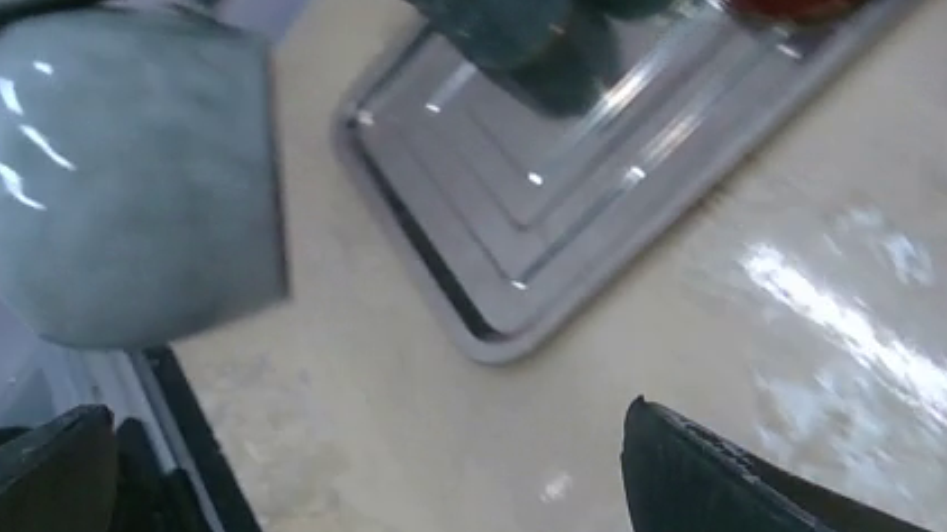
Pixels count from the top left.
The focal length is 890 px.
Q1. If I poke the speckled grey mug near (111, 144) on its right side, will it slide toward the centre of the photo?
A. yes B. no
A1. B. no

Q2. If one arm comes in from the left edge of the photo and another from the right, which arm is farther from the speckled grey mug, right or left?
A. left B. right
A2. B. right

